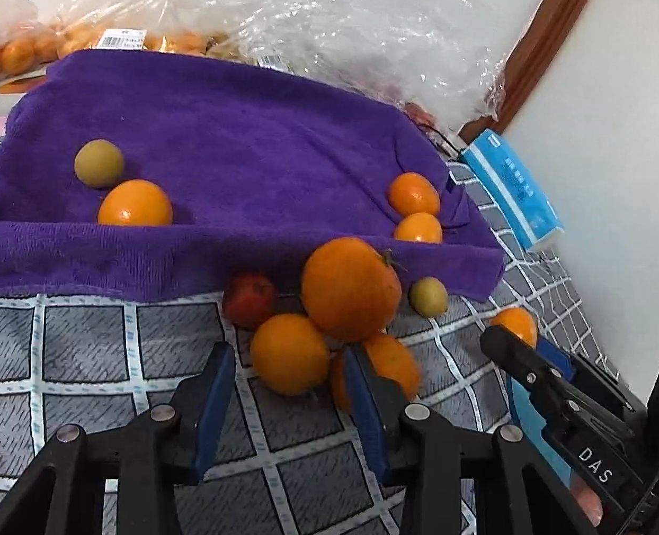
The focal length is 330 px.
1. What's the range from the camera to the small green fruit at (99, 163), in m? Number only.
0.127
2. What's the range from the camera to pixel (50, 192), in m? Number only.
0.114
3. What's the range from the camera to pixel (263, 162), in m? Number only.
0.214
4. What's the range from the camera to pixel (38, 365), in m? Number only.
0.082
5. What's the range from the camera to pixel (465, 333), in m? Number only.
0.206
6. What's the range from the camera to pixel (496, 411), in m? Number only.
0.179
